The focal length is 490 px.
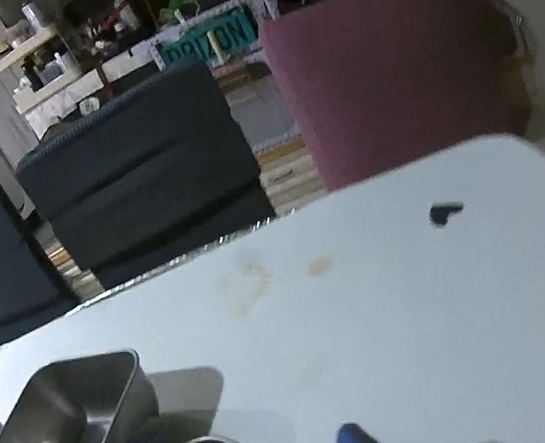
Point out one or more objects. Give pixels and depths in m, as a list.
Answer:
- table (521, 332): 0.232 m

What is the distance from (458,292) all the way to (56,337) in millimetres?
359

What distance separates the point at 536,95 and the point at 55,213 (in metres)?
1.940

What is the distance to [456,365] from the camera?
23.4 centimetres

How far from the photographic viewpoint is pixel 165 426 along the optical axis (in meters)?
0.280

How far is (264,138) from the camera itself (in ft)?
6.475

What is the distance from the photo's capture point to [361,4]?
148.2 centimetres

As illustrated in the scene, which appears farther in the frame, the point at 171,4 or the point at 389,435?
the point at 171,4

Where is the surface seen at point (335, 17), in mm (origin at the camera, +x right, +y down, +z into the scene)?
(202, -667, 1491)

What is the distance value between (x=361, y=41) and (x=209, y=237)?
95.6cm

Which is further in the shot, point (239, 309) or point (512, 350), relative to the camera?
point (239, 309)

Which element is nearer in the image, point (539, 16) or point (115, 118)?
point (115, 118)

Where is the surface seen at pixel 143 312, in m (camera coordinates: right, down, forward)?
(-0.108, 0.075, 0.396)

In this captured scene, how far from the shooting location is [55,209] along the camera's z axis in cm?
81.9

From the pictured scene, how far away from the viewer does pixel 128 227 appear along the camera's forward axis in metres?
0.867

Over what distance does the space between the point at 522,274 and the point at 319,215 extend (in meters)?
0.182

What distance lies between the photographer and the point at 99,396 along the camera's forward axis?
30.4cm

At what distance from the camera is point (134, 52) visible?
1.732 metres
